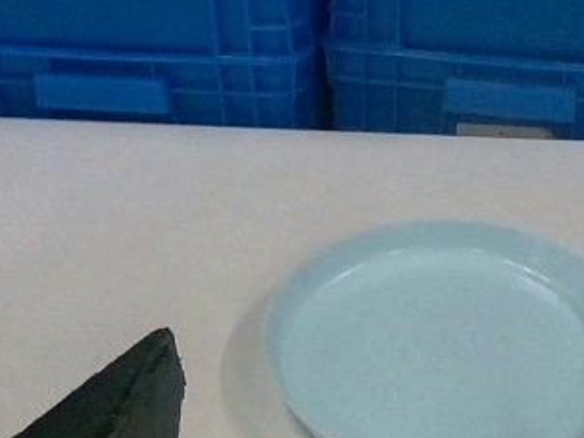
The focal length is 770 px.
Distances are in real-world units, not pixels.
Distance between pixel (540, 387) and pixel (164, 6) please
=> approximately 39.0 centimeters
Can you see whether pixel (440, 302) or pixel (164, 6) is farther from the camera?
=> pixel (164, 6)
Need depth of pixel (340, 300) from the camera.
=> approximately 41.7 centimeters
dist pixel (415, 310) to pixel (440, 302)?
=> approximately 1.5 centimeters
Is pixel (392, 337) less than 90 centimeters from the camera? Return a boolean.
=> true
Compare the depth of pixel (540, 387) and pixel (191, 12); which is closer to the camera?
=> pixel (540, 387)
